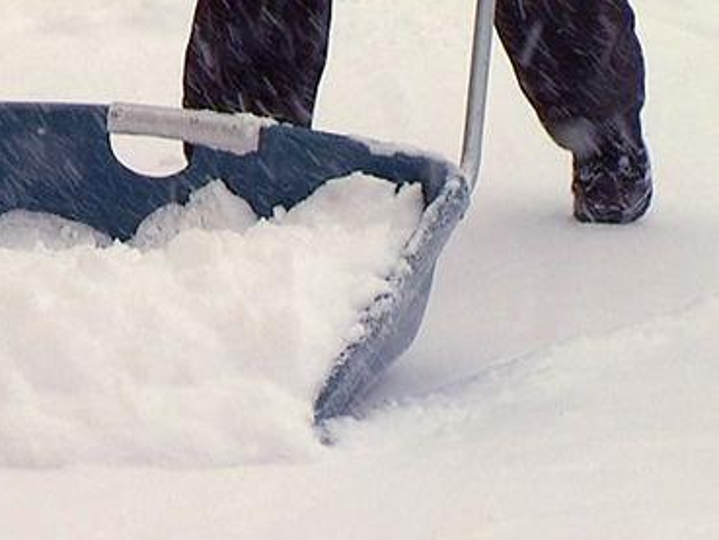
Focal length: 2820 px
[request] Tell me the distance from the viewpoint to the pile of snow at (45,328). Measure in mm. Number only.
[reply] 2748
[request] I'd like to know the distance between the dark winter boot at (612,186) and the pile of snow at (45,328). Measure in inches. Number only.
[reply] 43.0
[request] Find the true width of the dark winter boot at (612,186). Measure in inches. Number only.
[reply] 4.4
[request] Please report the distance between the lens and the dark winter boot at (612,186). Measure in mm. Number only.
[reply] 3581
